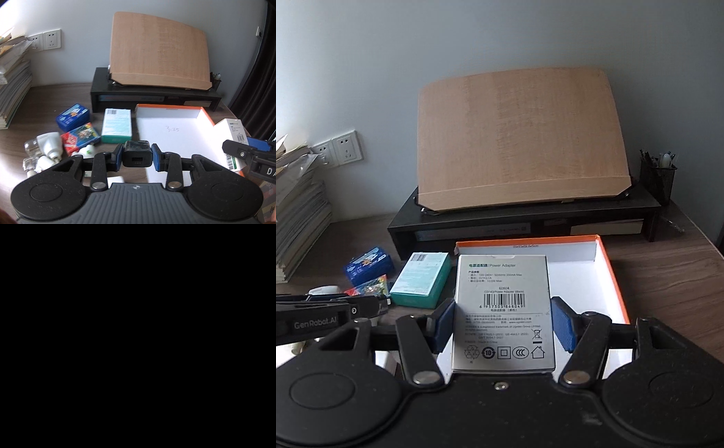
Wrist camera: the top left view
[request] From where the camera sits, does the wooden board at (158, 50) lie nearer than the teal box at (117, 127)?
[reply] No
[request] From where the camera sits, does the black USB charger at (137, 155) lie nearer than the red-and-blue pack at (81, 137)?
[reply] Yes
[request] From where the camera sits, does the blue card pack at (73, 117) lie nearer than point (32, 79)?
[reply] Yes
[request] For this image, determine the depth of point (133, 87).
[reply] ~37.0 centimetres
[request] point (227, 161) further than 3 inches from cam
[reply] Yes
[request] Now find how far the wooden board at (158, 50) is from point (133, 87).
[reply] ~15.6 centimetres
